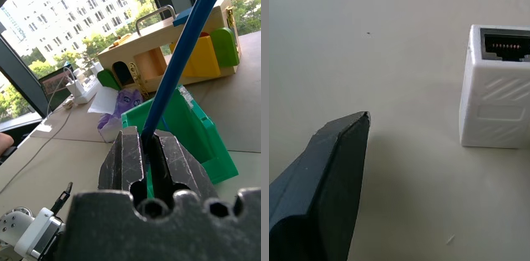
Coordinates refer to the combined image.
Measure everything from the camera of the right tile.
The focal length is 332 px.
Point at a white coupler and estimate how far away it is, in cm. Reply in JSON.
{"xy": [506, 84], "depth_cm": 9.1}
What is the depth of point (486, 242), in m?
0.090
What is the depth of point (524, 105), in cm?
9.5
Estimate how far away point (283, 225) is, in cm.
5.8
